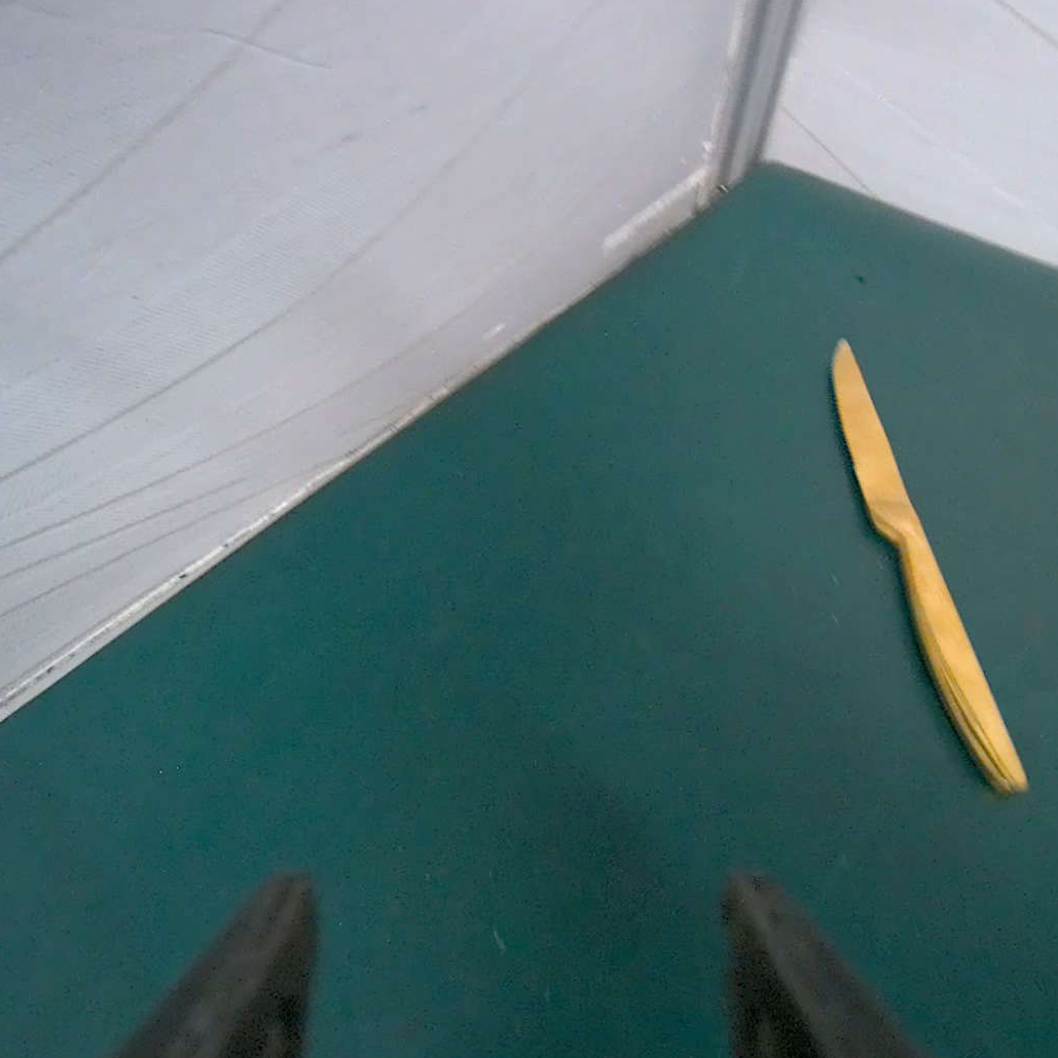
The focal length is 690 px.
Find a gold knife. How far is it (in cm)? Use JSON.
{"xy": [938, 625], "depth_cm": 25.2}
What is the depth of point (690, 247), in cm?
42.8
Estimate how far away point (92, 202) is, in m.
0.224
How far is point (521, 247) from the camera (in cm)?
39.1
